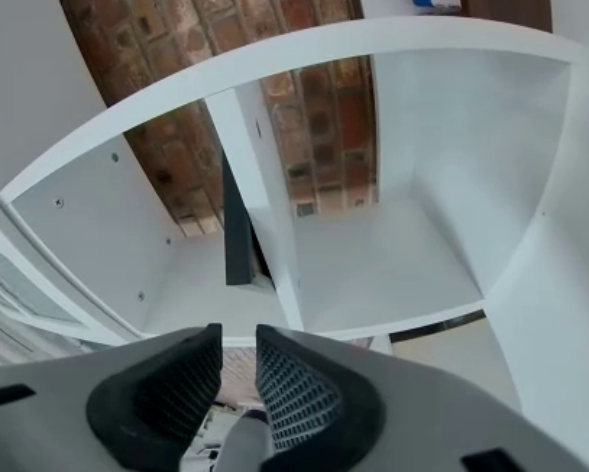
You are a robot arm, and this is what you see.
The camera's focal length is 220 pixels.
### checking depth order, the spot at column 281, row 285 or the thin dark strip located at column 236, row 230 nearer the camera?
the thin dark strip located at column 236, row 230

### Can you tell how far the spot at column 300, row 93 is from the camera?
33.6 centimeters

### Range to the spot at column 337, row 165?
43.7 centimeters

